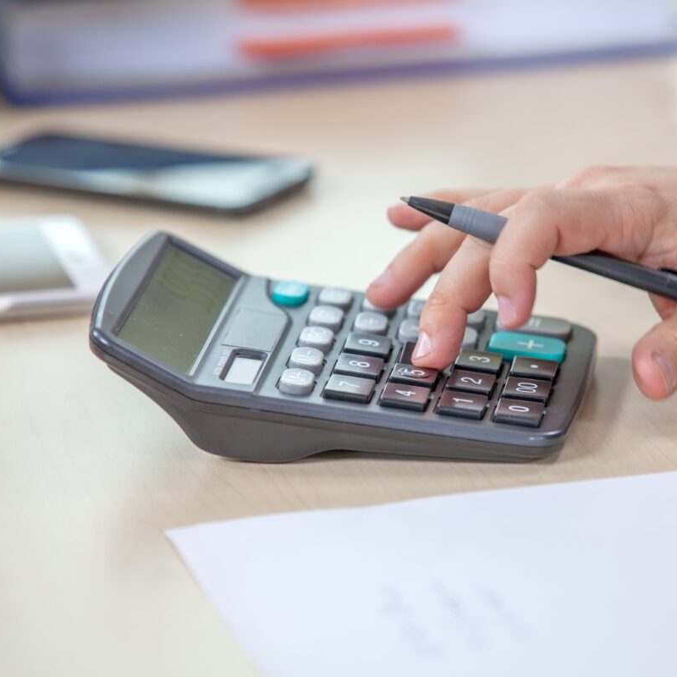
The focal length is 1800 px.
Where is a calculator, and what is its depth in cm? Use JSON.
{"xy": [329, 366], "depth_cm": 60.6}
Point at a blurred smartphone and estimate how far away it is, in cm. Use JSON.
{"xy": [143, 173], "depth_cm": 83.2}
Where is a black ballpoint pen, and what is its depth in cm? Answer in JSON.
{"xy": [608, 264], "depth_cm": 61.4}
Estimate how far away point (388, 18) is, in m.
1.017
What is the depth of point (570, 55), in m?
1.021
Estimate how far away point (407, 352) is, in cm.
61.5
